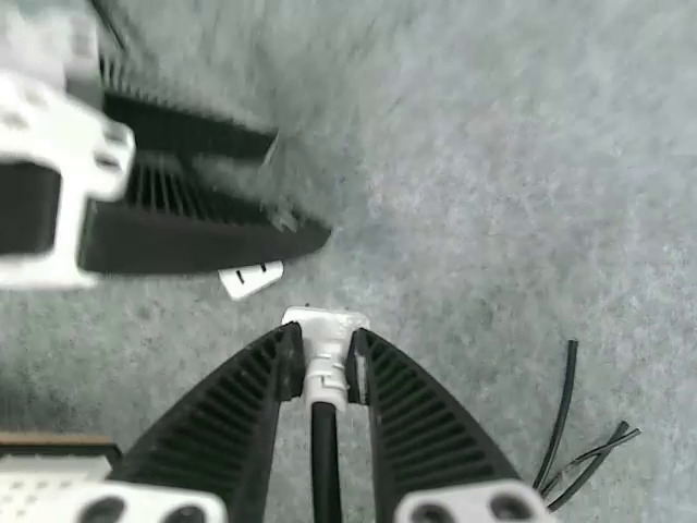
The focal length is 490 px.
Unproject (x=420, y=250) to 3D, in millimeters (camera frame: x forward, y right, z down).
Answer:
(287, 36, -7)

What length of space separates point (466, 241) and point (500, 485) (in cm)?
22.6

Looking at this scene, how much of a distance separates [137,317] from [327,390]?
0.580 feet

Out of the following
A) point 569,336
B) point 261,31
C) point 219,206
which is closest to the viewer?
point 219,206

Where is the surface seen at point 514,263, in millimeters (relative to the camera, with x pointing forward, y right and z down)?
(303, 96, 1)

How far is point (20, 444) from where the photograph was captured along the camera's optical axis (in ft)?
0.837

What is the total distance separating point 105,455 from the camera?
0.263 meters

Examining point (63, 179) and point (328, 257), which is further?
point (328, 257)

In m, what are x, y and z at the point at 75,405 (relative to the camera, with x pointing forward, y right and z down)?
(0.259, -0.149, 0.076)

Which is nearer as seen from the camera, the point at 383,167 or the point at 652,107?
the point at 383,167

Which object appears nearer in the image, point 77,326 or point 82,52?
point 82,52

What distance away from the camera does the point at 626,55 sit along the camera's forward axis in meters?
0.300

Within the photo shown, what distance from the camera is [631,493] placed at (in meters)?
0.354

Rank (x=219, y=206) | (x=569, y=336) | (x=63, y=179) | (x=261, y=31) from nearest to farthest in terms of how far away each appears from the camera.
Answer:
(x=63, y=179)
(x=219, y=206)
(x=261, y=31)
(x=569, y=336)

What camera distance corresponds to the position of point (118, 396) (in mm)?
263

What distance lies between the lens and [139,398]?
0.266m

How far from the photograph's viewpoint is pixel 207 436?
0.088 m

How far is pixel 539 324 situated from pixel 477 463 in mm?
248

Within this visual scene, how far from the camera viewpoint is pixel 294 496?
29.5 centimetres

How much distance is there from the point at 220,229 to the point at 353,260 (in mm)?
158

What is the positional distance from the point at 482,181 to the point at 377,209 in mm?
66

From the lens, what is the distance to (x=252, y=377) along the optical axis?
106 mm

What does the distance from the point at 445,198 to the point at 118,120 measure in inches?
7.24
